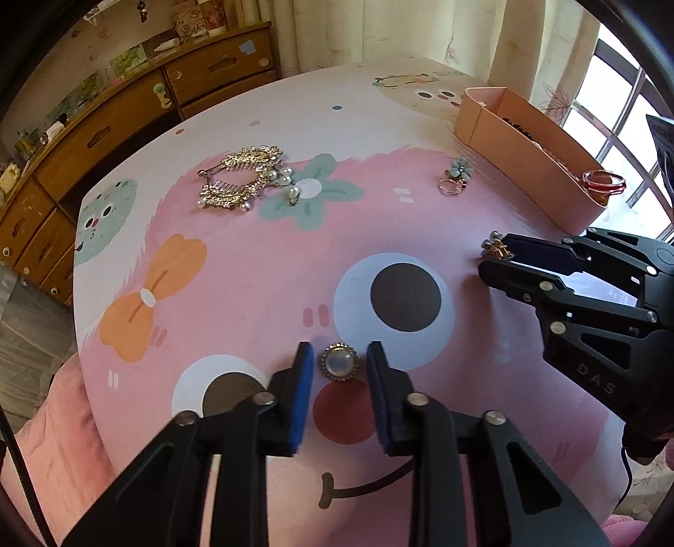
<question>What distance is the round pearl brooch at (339, 361) from the camera at?</question>
<answer>The depth is 12.5 centimeters.</answer>
<question>Tell me the width of the round pearl brooch at (339, 361) in the real world.</question>
<answer>It measures about 2.0 centimeters.</answer>
